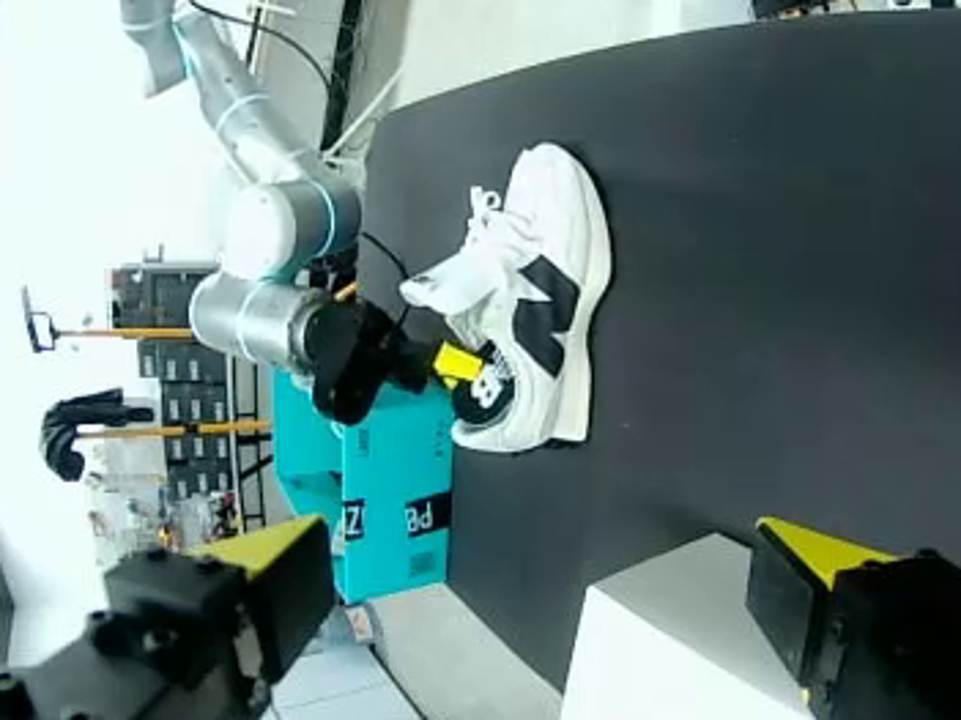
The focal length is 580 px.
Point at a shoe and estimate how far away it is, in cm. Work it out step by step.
Position in the image: (524, 286)
Endpoints: (490, 191), (539, 444)
Size in pixels = sqrt((539 - 490)^2 + (444 - 191)^2) = 258 px
True size: about 23.8 cm
Distance from the camera = focal length * true size / size in pixels = 580 * 23.8 / 258 = 53.5 cm
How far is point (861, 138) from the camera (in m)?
0.328
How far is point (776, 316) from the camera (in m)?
0.387
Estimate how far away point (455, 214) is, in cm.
73.0
